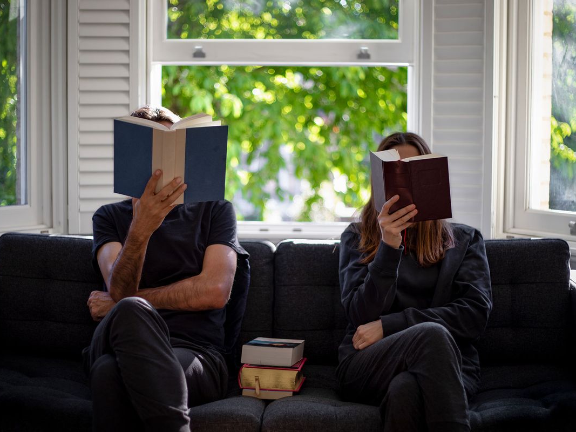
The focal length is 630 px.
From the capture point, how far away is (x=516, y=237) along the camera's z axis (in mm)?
2592

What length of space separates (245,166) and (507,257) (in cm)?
288

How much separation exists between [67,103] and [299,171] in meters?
2.36

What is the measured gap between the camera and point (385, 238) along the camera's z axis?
5.99ft

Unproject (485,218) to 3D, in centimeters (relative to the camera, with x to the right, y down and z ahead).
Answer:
(82, 1, 262)

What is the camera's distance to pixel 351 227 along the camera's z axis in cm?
213

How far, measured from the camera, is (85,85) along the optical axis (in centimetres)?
270

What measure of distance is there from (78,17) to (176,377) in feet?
5.85

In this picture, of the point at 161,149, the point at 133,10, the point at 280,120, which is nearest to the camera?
the point at 161,149

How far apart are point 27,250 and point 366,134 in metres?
3.04

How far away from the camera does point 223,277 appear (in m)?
1.96

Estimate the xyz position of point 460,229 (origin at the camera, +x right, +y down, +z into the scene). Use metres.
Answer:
(0.58, 0.05, 2.10)

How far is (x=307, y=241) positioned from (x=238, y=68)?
8.06 feet

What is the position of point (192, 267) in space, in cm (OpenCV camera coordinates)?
(-31, 17, 202)

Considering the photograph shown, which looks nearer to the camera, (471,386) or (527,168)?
(471,386)

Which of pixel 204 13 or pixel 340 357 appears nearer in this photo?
pixel 340 357

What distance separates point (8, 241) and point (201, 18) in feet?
4.33

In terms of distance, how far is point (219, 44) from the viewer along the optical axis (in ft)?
9.17

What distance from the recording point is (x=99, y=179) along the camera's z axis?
2.72 metres

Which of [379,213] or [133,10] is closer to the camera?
[379,213]

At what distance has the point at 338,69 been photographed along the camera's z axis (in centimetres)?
410

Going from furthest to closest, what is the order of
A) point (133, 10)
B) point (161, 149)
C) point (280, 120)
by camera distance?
1. point (280, 120)
2. point (133, 10)
3. point (161, 149)

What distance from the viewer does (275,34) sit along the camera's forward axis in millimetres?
2888
